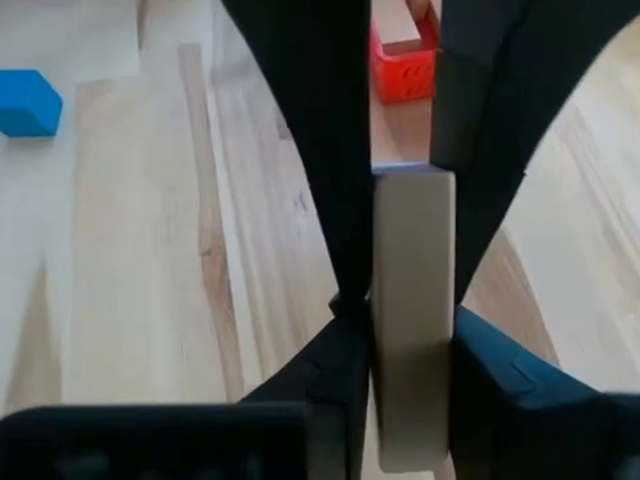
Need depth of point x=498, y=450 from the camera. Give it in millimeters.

60 mm

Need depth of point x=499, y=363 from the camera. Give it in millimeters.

68 mm

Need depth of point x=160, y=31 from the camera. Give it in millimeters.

339 mm

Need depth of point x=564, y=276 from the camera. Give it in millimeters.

257 mm

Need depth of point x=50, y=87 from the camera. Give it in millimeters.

299 mm

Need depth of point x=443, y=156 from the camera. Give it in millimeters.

87 mm

